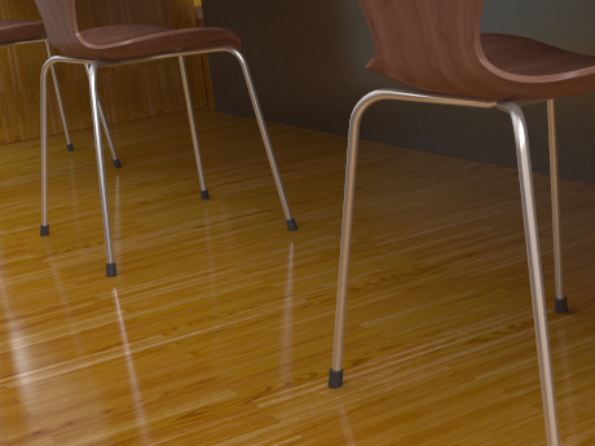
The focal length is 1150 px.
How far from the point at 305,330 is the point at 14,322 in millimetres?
494

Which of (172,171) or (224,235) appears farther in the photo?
(172,171)

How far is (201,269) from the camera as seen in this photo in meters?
1.99

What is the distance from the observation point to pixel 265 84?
3.43 metres

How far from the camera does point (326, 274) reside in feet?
6.14

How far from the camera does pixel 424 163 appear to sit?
262 cm

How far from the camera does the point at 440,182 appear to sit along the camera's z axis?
2.41 meters

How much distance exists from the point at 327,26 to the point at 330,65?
11 cm

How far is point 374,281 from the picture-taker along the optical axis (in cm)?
181

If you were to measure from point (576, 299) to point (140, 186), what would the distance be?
137cm

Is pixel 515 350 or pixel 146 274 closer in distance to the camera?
pixel 515 350

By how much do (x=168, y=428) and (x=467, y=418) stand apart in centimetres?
35

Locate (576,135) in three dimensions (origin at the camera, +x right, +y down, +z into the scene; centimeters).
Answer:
(55, -17, 226)

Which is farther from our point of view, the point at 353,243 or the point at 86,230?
the point at 86,230

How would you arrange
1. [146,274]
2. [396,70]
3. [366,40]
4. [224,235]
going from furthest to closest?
[366,40] > [224,235] > [146,274] > [396,70]

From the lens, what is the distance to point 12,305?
1912mm

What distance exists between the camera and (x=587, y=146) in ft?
7.33

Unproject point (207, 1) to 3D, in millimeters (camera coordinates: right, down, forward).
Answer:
(-290, -714, 3676)

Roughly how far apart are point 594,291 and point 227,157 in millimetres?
1500

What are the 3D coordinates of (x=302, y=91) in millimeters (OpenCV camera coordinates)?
(13, -375, 3238)

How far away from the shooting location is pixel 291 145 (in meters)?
3.04

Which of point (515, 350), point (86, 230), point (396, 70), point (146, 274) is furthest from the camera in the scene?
point (86, 230)

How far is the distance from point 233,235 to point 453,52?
3.70 feet
